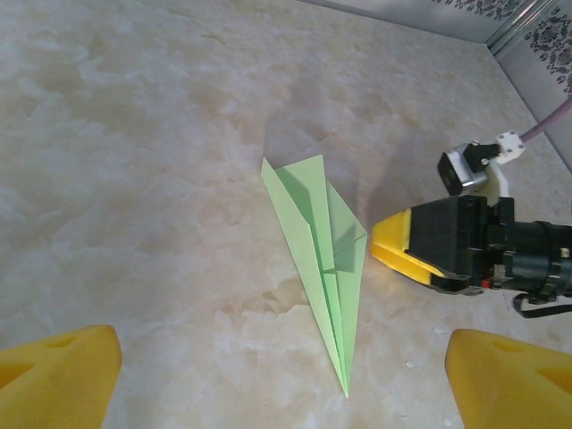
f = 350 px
Q: Advance the TCP 5 inches along its approach direction: would it remain short of the paper located at (326, 239)?
A: Yes
Q: gripper has to go right for the paper located at (326, 239)?
A: Yes
